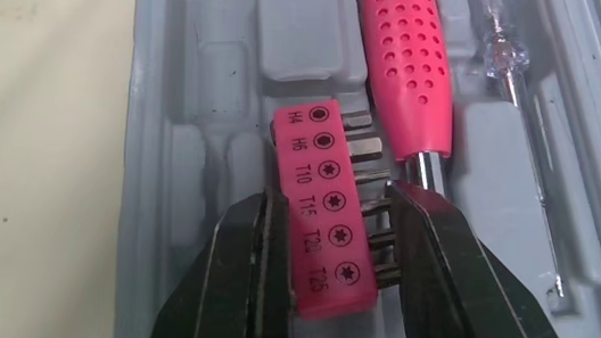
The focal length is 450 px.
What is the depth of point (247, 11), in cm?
13.3
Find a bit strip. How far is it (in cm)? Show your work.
Position in the image: (319, 159)
Endpoints: (302, 104), (340, 314)
Apparent size = sqrt((340 - 302)**2 + (314 - 104)**2) = 213 px
True size ~ 4.7 cm
Depth = focal length * true size / apparent size = 450 * 4.7 / 213 = 9.9 cm
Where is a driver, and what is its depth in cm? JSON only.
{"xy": [395, 14], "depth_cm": 12.0}
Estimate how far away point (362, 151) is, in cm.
10.6
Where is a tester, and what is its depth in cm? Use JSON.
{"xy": [502, 48], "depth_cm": 12.6}
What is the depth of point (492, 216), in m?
0.106
